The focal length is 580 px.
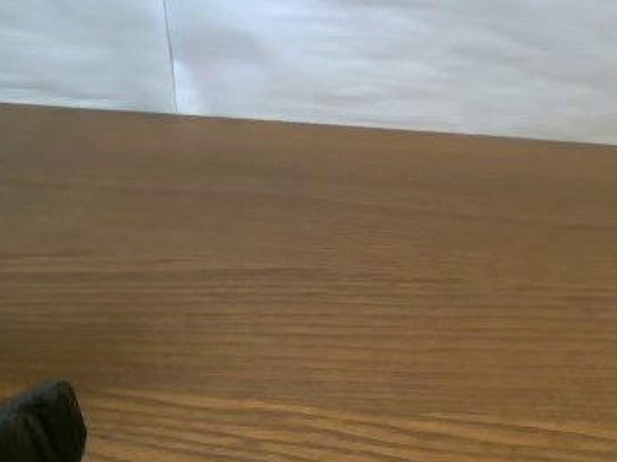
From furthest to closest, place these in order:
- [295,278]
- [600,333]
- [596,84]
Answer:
[596,84], [295,278], [600,333]

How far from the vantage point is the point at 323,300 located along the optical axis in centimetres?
39.1

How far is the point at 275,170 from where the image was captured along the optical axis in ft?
1.801

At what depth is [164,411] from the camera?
1.018ft

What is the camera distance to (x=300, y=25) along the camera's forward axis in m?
0.589

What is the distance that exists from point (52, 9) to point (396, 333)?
0.500 meters

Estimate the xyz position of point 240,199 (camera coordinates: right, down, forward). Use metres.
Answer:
(-0.057, -0.027, 0.507)

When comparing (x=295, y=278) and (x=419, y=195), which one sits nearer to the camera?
(x=295, y=278)

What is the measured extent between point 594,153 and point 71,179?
51.6 cm

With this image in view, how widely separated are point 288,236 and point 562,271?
21.0 cm

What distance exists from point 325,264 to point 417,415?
0.482 ft

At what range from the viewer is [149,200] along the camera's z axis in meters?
0.503

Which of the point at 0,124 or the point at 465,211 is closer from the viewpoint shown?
the point at 465,211

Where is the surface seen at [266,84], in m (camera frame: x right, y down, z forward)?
(-0.043, -0.157, 0.630)

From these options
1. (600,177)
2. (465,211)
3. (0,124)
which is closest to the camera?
(465,211)

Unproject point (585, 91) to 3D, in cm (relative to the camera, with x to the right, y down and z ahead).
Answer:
(29.1, -14.7, 58.4)

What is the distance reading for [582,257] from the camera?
43.1cm

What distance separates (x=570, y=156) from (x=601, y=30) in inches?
4.97

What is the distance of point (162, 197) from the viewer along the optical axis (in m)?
0.506

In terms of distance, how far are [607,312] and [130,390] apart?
1.002ft

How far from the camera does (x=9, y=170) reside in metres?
0.547

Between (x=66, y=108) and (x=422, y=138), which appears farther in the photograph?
(x=66, y=108)

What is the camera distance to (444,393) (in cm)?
31.8
